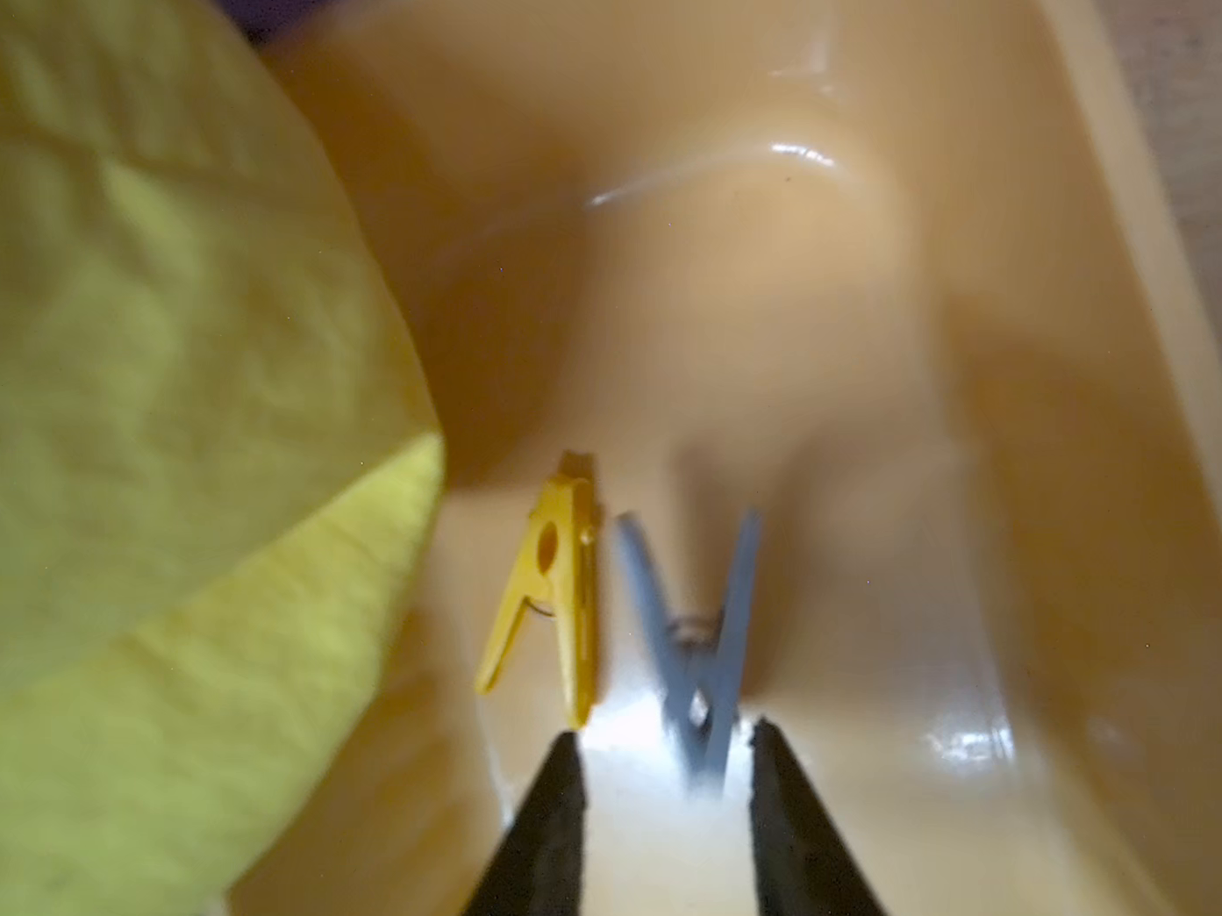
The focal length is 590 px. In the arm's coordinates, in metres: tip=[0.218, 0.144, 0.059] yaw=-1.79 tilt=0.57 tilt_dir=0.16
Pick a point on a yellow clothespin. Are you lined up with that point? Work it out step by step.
Yellow clothespin: at (552, 596)
Going straight down, the gripper lands at: (692, 680)
Offset right in the image ~ -0.033 m
Offset up in the image ~ 0.015 m
Image right, in the arm's axes = (cos(yaw), sin(yaw)) = (cos(-1.79), sin(-1.79)) = (-0.217, -0.976)
Image up, in the arm's axes = (-sin(yaw), cos(yaw)) = (0.976, -0.217)
Move = offset right * image right + offset up * image up = -0.033 * (-0.217, -0.976) + 0.015 * (0.976, -0.217) = (0.022, 0.029) m
Target = tip + move = (0.218, 0.144) + (0.022, 0.029) = (0.240, 0.173) m
Length of the move = sqrt(0.022**2 + 0.029**2) = 0.036 m
Lined up (within 0.02 m)? 0.036 >= 0.02, so no
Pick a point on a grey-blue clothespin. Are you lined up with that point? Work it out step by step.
Grey-blue clothespin: at (701, 631)
Going straight down, the gripper lands at: (692, 680)
Offset right in the image ~ 0.000 m
Offset up in the image ~ 0.007 m
Image right, in the arm's axes = (cos(yaw), sin(yaw)) = (cos(-1.79), sin(-1.79)) = (-0.217, -0.976)
Image up, in the arm's axes = (-sin(yaw), cos(yaw)) = (0.976, -0.217)
Move = offset right * image right + offset up * image up = 0.000 * (-0.217, -0.976) + 0.007 * (0.976, -0.217) = (0.007, -0.002) m
Target = tip + move = (0.218, 0.144) + (0.007, -0.002) = (0.225, 0.142) m
Length of the move = sqrt(0.007**2 + (-0.002)**2) = 0.007 m
Lined up (within 0.02 m)? 0.007 < 0.02, so yes
